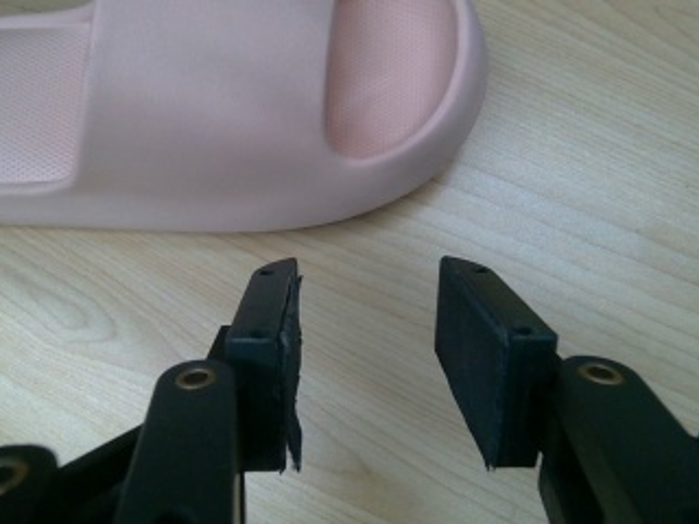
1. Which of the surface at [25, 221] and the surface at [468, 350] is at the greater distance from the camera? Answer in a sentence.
Between the surface at [25, 221] and the surface at [468, 350], the one lying at greater depth is the surface at [25, 221].
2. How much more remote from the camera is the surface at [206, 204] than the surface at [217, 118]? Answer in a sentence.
The distance from the camera to the surface at [206, 204] minus the distance to the surface at [217, 118] comes out to 2.5 centimetres.
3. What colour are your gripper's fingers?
Black
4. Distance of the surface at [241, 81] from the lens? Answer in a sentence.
The range from the camera to the surface at [241, 81] is 14.7 centimetres.
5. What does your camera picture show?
It shows a pale pink slide sandal on a light wood-grain surface, with my open black gripper fingers in the foreground.
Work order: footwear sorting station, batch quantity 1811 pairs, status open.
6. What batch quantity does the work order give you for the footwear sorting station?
1811 pairs
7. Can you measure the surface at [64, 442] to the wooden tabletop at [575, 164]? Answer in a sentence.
Going straight from the surface at [64, 442] to the wooden tabletop at [575, 164] covers 23.8 centimetres.
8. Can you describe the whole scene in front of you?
A pale pink slide sandal lies on a light wood-grain surface, partly cut off at the top and left of the view. In the lower part of the view, the two black fingers of my gripper are open, with bare surface between them.
